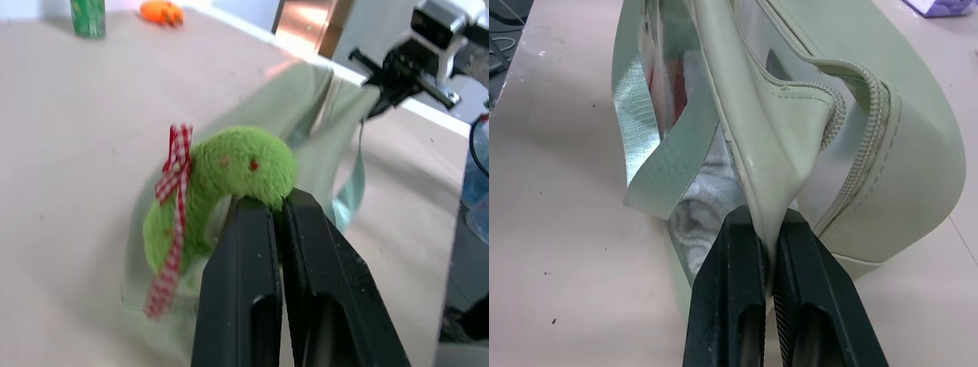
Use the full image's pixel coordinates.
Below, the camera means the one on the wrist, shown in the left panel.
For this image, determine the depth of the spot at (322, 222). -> The distance from the camera to the spot at (322, 222) is 7.4 cm.
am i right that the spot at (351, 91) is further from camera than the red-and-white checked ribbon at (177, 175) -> yes
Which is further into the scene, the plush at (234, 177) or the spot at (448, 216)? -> Measured from the camera, the farther of the plush at (234, 177) and the spot at (448, 216) is the spot at (448, 216).
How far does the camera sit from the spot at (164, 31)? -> The spot at (164, 31) sits 68.4 cm from the camera.
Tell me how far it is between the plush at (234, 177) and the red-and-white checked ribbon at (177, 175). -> Between the plush at (234, 177) and the red-and-white checked ribbon at (177, 175), the distance is 2.3 cm.
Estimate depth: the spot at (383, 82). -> The distance between the lens and the spot at (383, 82) is 30.5 cm.
